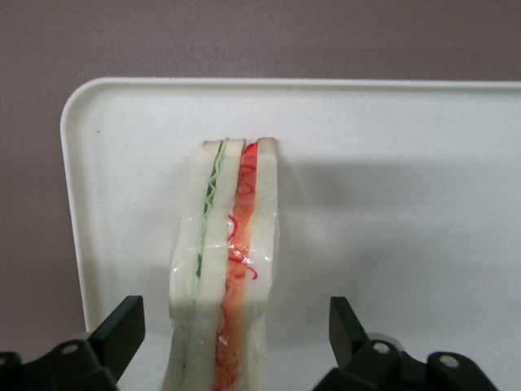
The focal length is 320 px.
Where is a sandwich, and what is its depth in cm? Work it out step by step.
Position in the image: (224, 269)
Edges: (171, 259), (272, 269)
Span in the image = √((272 - 171)² + (269 - 259)²) = 101 px
Actual span ≈ 4.3 cm
Depth = focal length · actual span / span in the image = 320 · 4.3 / 101 = 13.6 cm
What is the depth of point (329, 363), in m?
0.23
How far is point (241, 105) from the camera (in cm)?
19.5
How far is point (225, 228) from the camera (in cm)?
13.6
